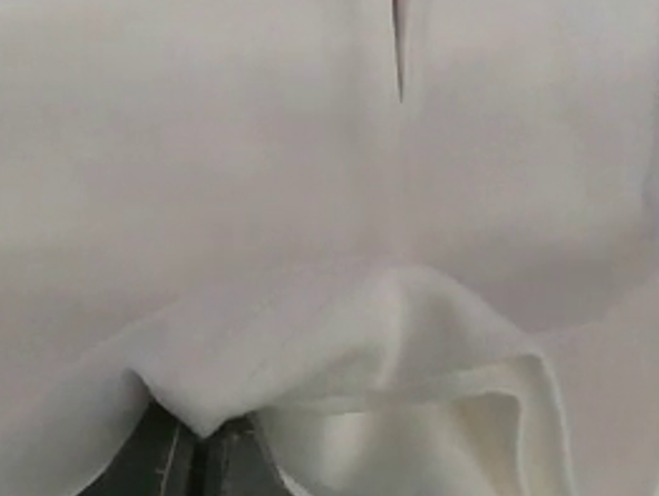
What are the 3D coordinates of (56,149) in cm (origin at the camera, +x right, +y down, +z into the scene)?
(-6.4, -2.3, 22.7)

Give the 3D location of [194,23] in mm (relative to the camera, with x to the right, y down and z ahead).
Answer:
(-33, -55, 239)

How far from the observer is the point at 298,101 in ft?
0.844

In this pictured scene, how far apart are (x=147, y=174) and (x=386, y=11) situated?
0.261 feet

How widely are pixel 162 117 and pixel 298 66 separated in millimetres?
40

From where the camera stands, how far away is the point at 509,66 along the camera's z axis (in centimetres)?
29.2

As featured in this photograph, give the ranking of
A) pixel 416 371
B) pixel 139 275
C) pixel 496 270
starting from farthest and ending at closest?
pixel 496 270
pixel 139 275
pixel 416 371

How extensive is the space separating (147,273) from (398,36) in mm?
95

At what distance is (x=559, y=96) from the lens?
30.4cm

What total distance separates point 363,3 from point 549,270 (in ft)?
0.340

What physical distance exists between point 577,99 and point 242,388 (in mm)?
211

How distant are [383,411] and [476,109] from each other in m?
0.160

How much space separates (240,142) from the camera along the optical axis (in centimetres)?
25.1

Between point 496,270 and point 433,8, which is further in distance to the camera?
point 496,270

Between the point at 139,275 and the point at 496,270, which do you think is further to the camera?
the point at 496,270

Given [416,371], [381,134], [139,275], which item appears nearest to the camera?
[416,371]

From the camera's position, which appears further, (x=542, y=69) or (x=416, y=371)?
(x=542, y=69)

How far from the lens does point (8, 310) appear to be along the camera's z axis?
22.5 cm

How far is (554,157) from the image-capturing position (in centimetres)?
30.7

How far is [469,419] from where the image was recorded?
5.78 inches

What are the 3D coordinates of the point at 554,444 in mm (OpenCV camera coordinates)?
(33, 29, 147)

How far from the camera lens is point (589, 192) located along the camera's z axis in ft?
1.037

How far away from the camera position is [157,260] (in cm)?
24.5
